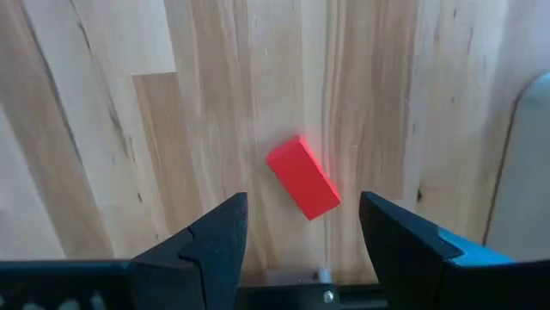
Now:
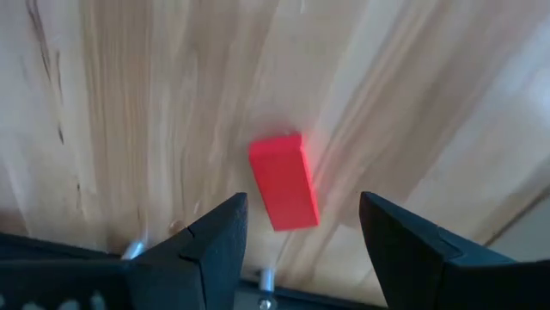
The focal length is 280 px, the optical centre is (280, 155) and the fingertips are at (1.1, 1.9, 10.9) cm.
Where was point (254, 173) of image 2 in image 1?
[277, 177]
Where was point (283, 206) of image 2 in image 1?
[308, 198]
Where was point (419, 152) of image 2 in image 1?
[391, 118]
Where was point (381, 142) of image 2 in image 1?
[359, 121]
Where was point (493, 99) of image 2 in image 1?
[422, 54]
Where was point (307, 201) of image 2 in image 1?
[327, 190]
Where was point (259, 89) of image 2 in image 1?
[259, 116]
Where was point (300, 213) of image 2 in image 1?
[325, 201]
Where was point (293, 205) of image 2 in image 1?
[316, 195]
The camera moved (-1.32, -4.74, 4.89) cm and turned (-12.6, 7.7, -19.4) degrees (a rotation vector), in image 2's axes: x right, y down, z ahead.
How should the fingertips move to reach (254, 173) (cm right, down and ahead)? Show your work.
In image 1: (277, 177)
Lens distortion: small
Corrected for the turn = (277, 177) rotated by (12.6, -7.7, 19.4) degrees = (243, 107)
Disparity in y = 107 - 173 = -66 px
Pixels from centre = 107 - 155 = -48 px
Depth = (focal length · move down - pixels from centre · move ahead) / disparity = (280 · (-4.74) - (-48) · 4.89) / (-66) = (-1327.2 - (-234.72)) / (-66) = -1092.48 / (-66) = 16.6 cm
Right of the camera = (x - centre x) · depth / focal length = (254 - 280) · 16.6 / 280 = -1.5 cm
Down from the camera = (y - centre y) · depth / focal length = (173 - 155) · 16.6 / 280 = 1.1 cm
From the fingertips = (right, down, depth) - fingertips = (-1.5, 1.1, 16.6) - (1.1, 1.9, 10.9) = (-2.6, -0.8, 5.7) cm
Would the fingertips close on that exact spot? no
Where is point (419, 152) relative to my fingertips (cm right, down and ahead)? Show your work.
In image 1: (391, 118)
Lens distortion: small
Corrected for the turn = (391, 118) rotated by (12.6, -7.7, 19.4) degrees = (369, 90)
Disparity in y = 90 - 152 = -62 px
Pixels from centre = 90 - 155 = -65 px
Depth = (focal length · move down - pixels from centre · move ahead) / disparity = (280 · (-4.74) - (-65) · 4.89) / (-62) = (-1327.2 - (-317.85)) / (-62) = -1009.35 / (-62) = 16.3 cm
Right of the camera = (x - centre x) · depth / focal length = (419 - 280) · 16.3 / 280 = 8.1 cm
Down from the camera = (y - centre y) · depth / focal length = (152 - 155) · 16.3 / 280 = -0.2 cm
From the fingertips = (right, down, depth) - fingertips = (8.1, -0.2, 16.3) - (1.1, 1.9, 10.9) = (7.0, -2.1, 5.4) cm
Would the fingertips close on that exact spot? no
